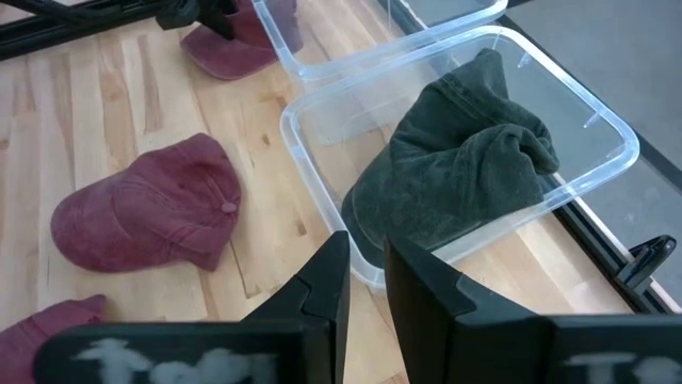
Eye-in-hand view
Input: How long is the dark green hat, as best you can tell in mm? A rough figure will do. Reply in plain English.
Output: 191 millimetres or so.
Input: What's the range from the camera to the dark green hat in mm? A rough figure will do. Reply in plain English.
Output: Roughly 265 millimetres.
